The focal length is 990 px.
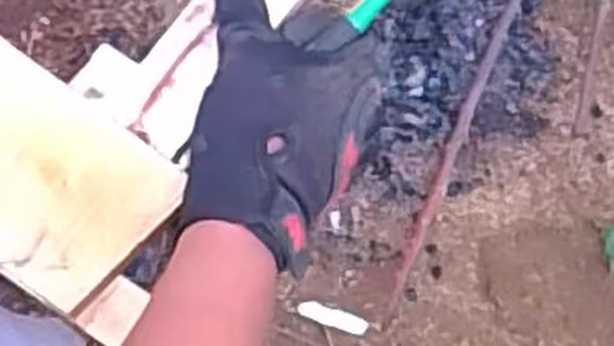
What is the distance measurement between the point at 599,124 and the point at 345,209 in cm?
47.1

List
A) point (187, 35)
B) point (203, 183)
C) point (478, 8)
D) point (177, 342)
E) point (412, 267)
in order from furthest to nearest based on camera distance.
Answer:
point (478, 8) → point (412, 267) → point (187, 35) → point (203, 183) → point (177, 342)

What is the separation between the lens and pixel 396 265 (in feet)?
4.71

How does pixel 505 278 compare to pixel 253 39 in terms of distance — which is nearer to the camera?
pixel 253 39

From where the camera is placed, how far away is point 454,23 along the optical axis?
5.398 feet

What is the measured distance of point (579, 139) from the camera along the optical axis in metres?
1.61

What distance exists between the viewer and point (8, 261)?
1.559ft

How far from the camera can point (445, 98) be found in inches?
62.49

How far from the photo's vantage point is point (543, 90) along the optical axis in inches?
64.50

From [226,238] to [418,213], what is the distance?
1.06 metres

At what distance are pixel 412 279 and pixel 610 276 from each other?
0.32 meters

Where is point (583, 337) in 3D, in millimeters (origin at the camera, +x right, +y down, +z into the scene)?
(410, 243, 1462)

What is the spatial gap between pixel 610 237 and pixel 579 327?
0.465 feet

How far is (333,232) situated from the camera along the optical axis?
1.46m

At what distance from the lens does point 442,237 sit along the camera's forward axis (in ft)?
4.82

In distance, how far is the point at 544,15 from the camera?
170.8cm

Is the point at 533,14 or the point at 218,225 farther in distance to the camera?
the point at 533,14

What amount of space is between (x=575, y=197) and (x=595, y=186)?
41mm

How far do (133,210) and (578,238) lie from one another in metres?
1.17

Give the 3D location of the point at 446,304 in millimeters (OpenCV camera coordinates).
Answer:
(201, 190, 1427)

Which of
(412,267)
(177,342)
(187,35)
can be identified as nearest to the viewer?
(177,342)

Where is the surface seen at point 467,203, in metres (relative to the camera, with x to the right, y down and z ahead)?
(0.246, 0.047, 1.506)

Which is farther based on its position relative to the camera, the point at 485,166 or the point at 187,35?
the point at 485,166
